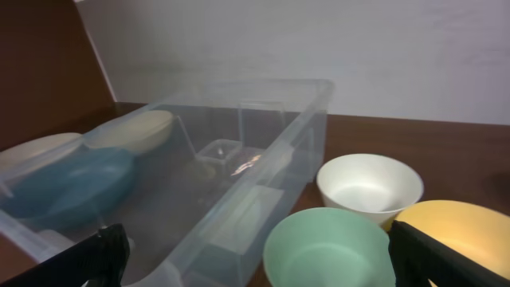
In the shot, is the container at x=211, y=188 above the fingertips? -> Yes.
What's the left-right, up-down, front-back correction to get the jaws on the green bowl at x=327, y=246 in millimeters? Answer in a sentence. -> The fingertips need to go 83 mm right, 156 mm down and 144 mm forward.
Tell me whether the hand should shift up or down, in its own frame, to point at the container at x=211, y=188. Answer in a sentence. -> In the gripper's own frame, the vertical direction toward the container at x=211, y=188 is down.
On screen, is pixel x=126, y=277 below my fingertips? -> Yes.
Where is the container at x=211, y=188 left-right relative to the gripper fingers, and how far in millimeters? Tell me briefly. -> For the container at x=211, y=188: 69 mm left.
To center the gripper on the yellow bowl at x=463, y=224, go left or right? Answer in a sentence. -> I'd say right.
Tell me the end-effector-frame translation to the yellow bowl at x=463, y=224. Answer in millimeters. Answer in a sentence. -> In the gripper's own frame, the offset from the fingertips to the yellow bowl at x=463, y=224 is 218 mm right, 116 mm down and 136 mm forward.
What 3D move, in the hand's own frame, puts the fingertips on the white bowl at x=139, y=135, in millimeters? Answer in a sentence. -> In the gripper's frame, the offset from the fingertips to the white bowl at x=139, y=135 is 188 mm left, 93 mm down and 316 mm forward.
